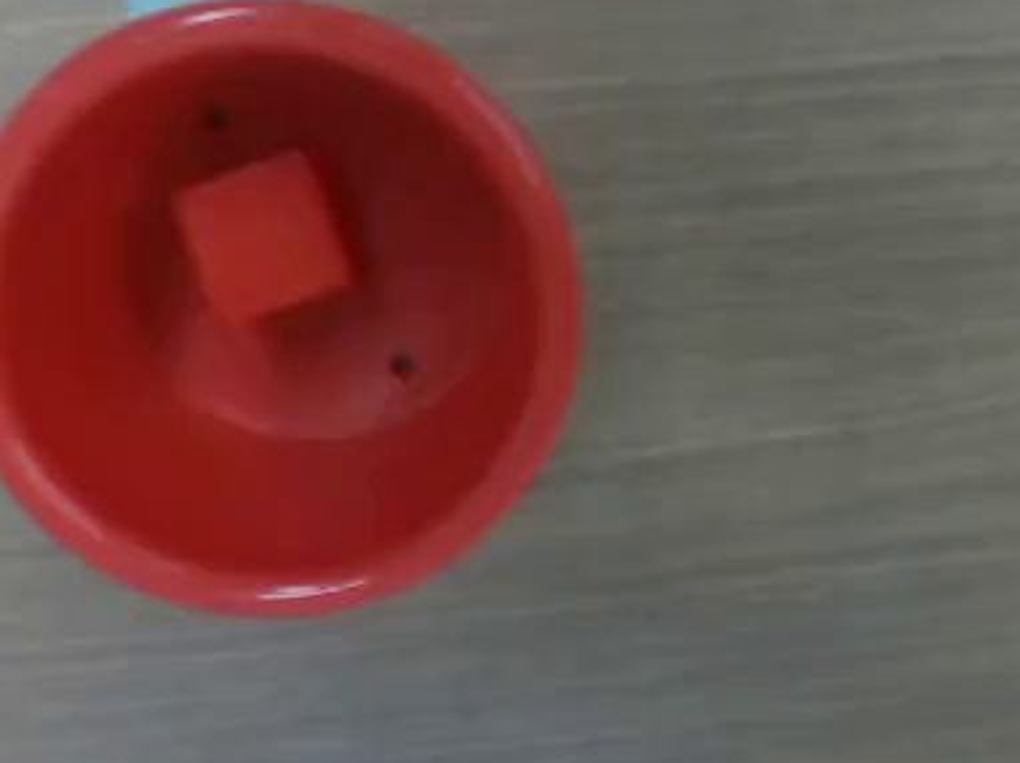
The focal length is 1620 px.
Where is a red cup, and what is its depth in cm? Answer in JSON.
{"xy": [263, 305], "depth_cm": 28.3}
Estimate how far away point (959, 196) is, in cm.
30.9
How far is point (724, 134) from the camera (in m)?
0.31
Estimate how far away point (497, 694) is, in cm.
33.5
